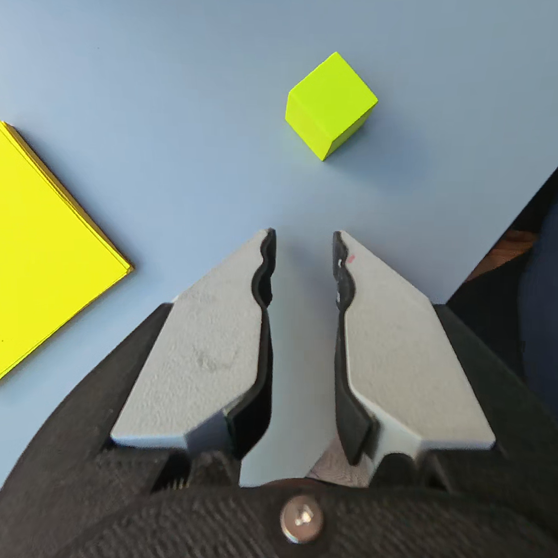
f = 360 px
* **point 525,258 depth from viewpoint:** 20.7 centimeters
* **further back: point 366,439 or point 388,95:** point 388,95
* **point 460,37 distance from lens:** 16.2 centimeters
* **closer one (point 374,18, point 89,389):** point 89,389
